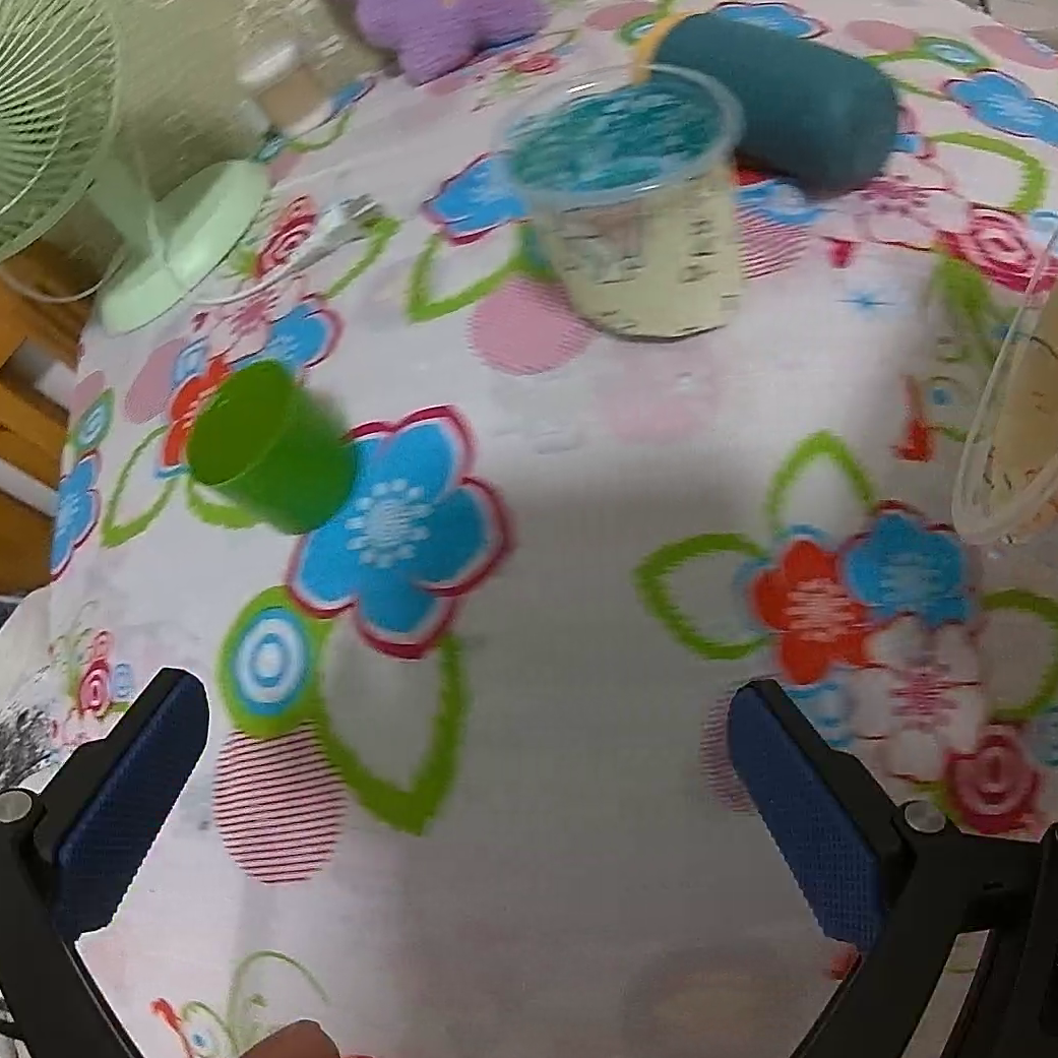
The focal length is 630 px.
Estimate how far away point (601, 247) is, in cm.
16.8
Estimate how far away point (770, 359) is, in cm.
18.5
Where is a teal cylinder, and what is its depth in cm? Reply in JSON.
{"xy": [772, 98], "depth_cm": 17.9}
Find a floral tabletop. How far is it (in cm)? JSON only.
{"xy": [559, 560], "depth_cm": 18.7}
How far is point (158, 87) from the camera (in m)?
0.400
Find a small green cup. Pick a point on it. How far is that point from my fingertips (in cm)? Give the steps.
Where the fingertips would meet: at (461, 659), depth ≈ 13.1 cm
Small green cup: at (269, 458), depth ≈ 20.1 cm
Ahead = object depth − fingertip depth = 20.1 − 13.1 = 7.0 cm
Right of the fingertips ≈ -6.4 cm
Down from the fingertips ≈ -4.7 cm
Distance = √(ahead² + right² + down²) = √(7.0² + (-6.4)² + (-4.7)²) = 10.6 cm
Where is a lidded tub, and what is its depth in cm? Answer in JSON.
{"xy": [635, 214], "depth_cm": 15.1}
